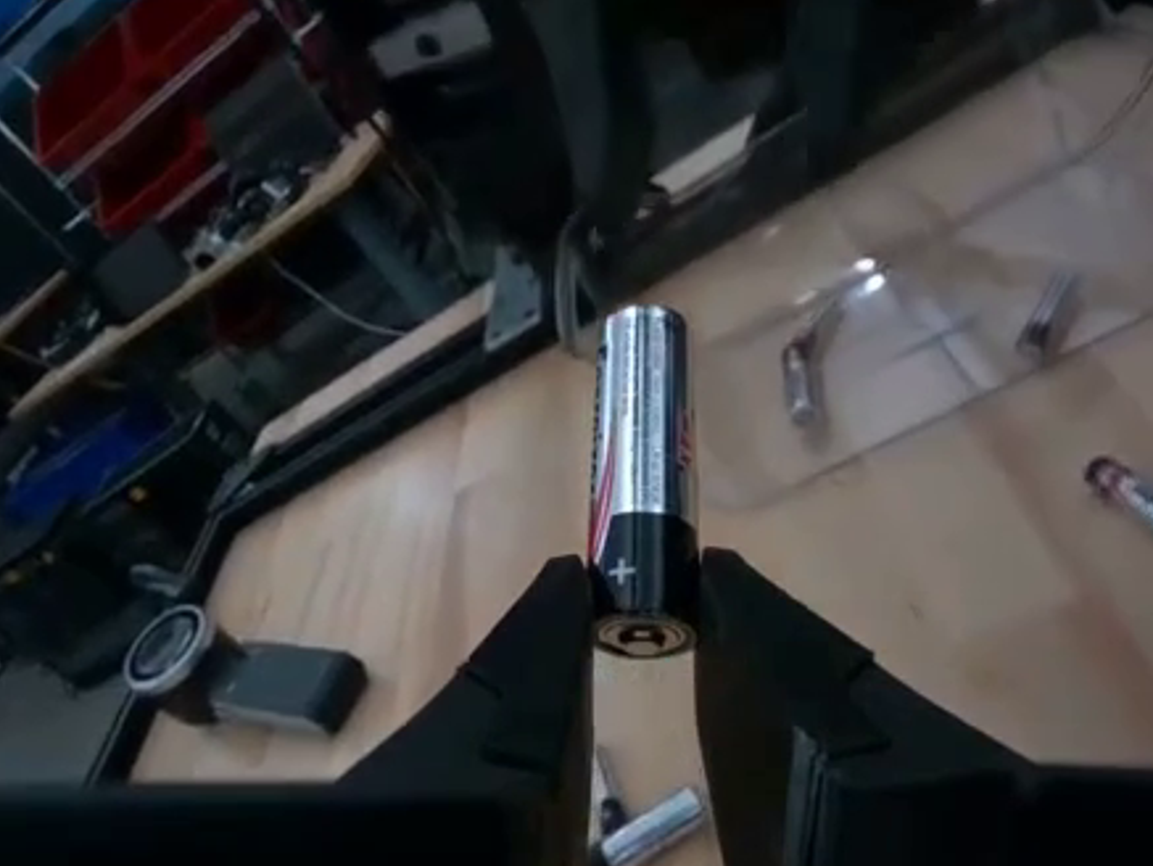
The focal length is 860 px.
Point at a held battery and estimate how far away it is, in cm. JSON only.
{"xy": [642, 473], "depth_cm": 10.7}
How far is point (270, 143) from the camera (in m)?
3.068
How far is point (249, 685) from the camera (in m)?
0.472
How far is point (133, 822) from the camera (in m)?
0.035
